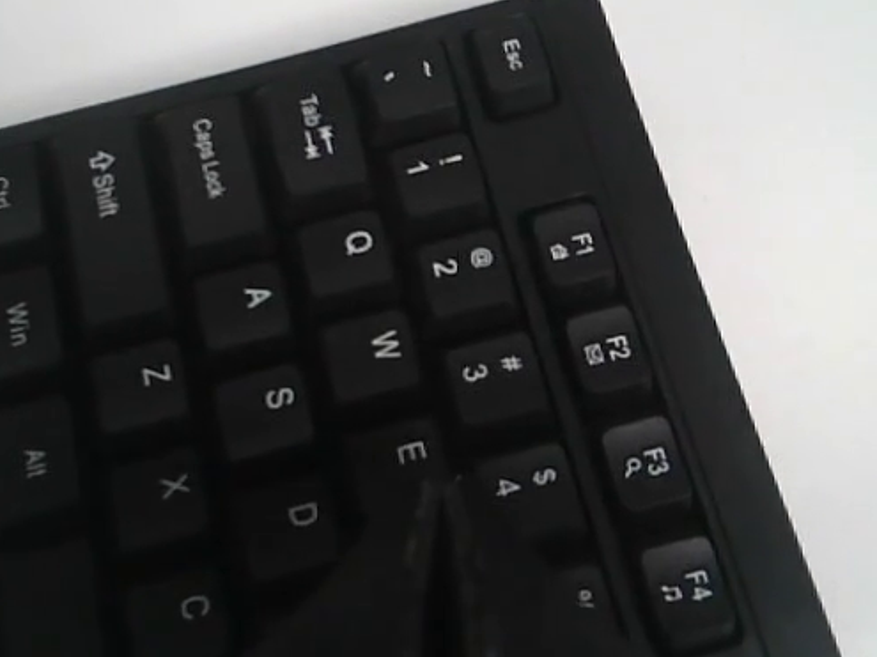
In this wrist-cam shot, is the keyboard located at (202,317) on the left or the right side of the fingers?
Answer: left
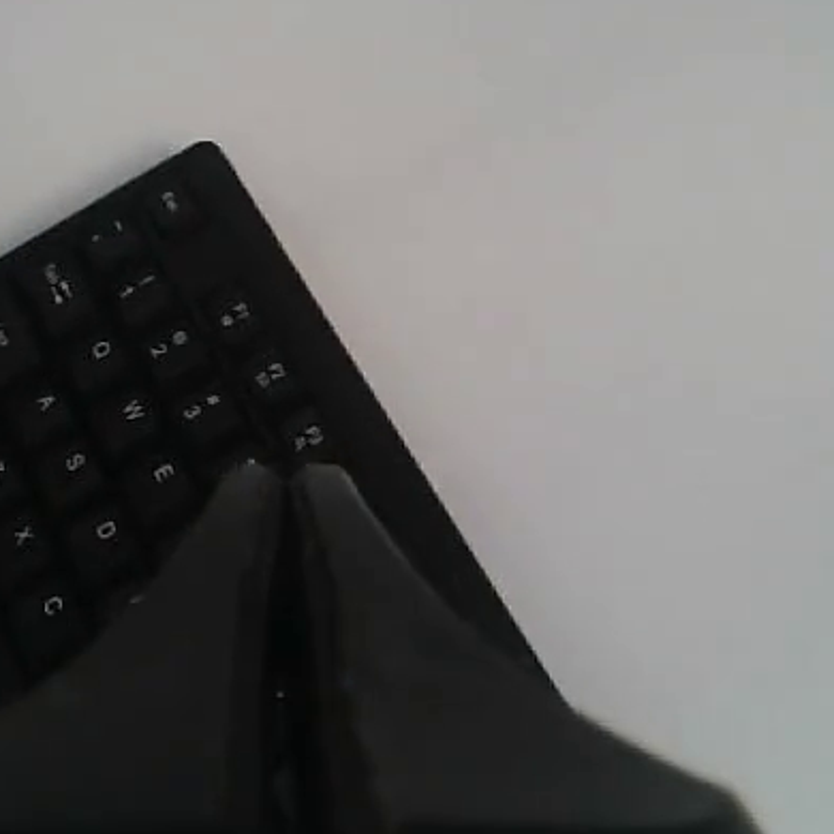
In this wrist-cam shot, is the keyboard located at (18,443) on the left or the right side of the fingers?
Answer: left
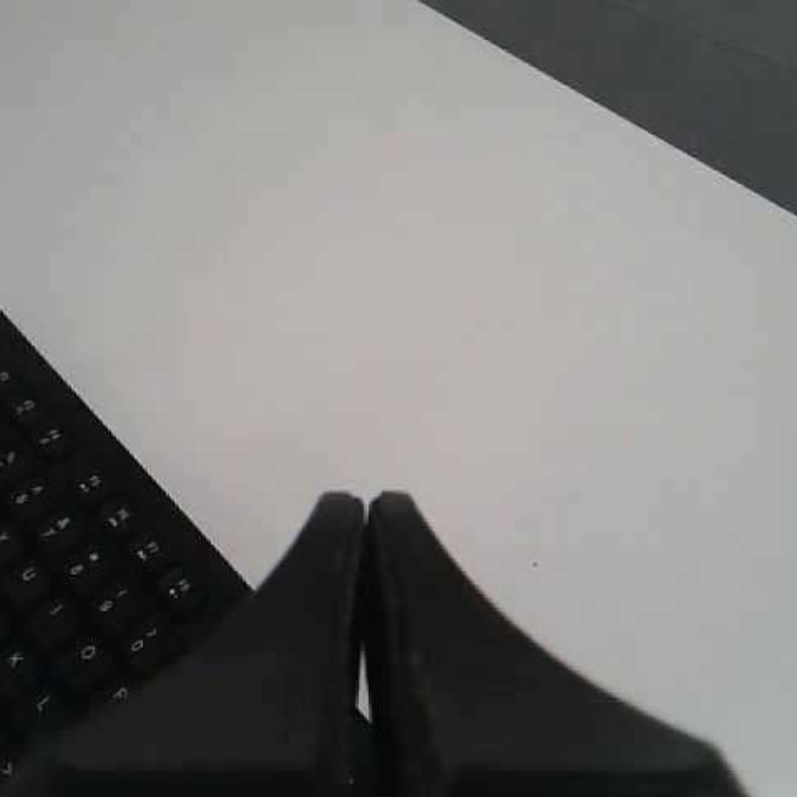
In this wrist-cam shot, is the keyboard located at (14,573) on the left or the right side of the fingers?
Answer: left
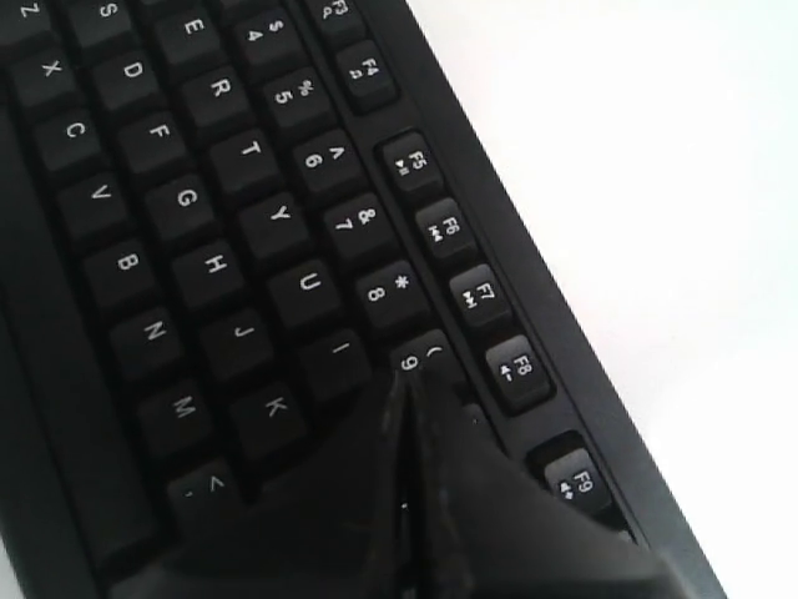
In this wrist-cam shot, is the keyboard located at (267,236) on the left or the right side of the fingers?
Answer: left
